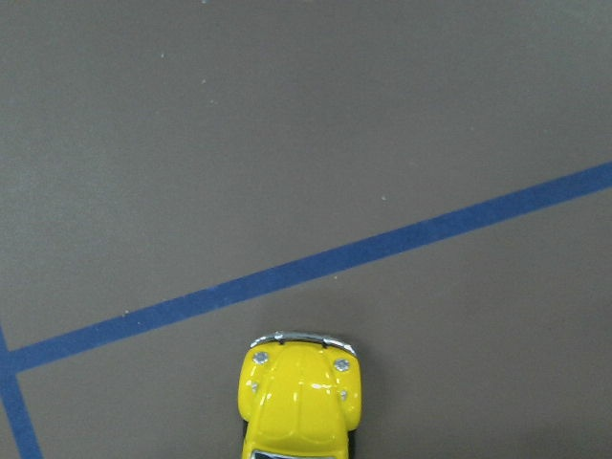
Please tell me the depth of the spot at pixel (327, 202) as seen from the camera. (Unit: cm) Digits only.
18.9
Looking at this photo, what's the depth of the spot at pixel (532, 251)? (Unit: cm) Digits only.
18.5
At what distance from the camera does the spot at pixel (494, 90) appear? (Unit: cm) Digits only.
18.6
